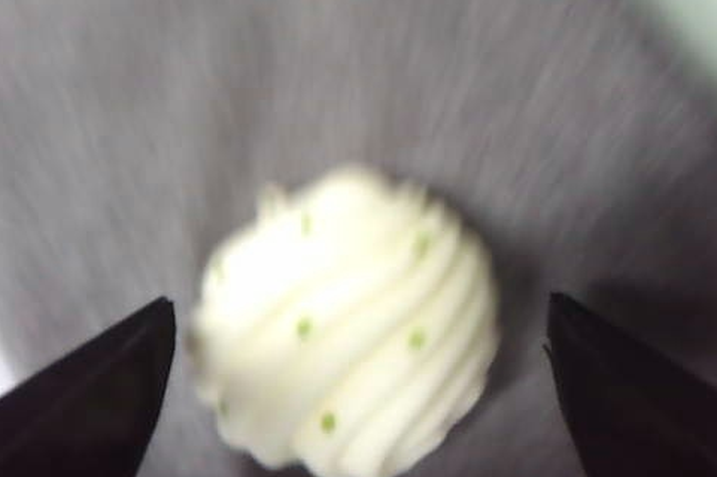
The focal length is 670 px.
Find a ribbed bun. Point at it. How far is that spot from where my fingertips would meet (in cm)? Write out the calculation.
Where the fingertips would meet: pixel (366, 318), depth ≈ 12.3 cm
Ribbed bun: pixel (346, 324), depth ≈ 11.4 cm
Forward = object depth - fingertip depth = 11.4 - 12.3 = -0.9 cm
Right of the fingertips ≈ -0.3 cm
Down from the fingertips ≈ -0.1 cm
Straight-line distance = √(forward² + right² + down²) = √((-0.9)² + (-0.3)² + (-0.1)²) = 1.0 cm
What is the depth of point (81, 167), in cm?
14.7
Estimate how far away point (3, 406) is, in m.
0.084
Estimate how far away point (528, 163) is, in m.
0.138
